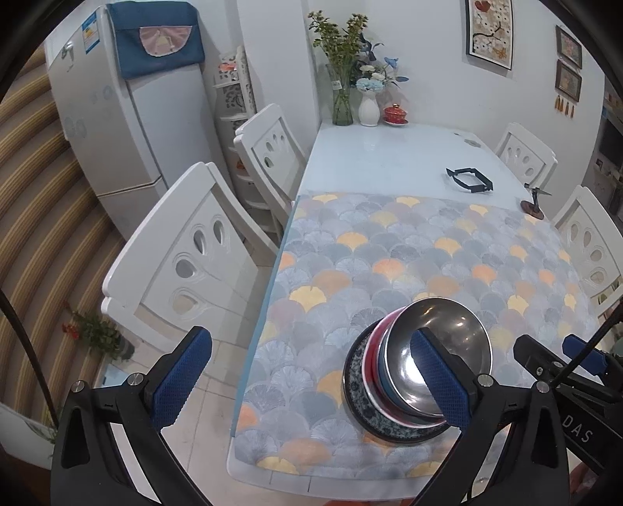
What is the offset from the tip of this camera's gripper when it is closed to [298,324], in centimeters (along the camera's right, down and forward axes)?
(-1.5, 5.9, 20.6)

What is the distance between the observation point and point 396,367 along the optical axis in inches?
6.97

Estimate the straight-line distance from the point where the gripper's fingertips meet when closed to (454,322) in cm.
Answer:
16.3

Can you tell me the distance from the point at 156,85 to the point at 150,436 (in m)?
1.026

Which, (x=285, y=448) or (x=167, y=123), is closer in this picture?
(x=285, y=448)

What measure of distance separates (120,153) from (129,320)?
0.758m

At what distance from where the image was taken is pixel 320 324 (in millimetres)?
335

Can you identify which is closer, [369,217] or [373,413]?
[373,413]

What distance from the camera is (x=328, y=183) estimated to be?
1.953ft

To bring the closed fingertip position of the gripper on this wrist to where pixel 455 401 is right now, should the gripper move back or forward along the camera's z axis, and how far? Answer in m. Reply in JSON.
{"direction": "back", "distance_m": 0.068}

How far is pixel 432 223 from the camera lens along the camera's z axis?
1.468ft

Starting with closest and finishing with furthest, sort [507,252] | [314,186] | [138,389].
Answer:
[138,389] < [507,252] < [314,186]

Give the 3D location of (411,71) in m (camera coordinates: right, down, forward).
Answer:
(0.447, -0.823, 0.728)

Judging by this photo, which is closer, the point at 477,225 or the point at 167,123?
the point at 477,225

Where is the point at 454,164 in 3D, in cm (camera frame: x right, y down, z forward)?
(47.7, -31.2, 63.8)

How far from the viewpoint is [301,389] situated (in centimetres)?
27.5

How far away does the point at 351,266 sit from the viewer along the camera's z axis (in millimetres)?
397

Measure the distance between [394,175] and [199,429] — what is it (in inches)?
48.65

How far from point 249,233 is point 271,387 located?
1.216 ft

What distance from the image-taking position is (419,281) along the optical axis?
14.26 inches

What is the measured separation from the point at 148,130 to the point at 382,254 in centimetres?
87.4

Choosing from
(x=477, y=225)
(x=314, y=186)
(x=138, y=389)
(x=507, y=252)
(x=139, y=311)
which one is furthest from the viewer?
(x=314, y=186)

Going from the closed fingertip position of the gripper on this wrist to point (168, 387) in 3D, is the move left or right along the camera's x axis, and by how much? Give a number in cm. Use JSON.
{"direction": "left", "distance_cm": 5.1}

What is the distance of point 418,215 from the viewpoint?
46.7 centimetres

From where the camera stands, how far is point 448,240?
1.357ft

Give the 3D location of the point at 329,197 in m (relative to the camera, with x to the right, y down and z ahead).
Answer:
(0.046, -0.141, 0.529)

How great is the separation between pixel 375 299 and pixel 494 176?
26.71 inches
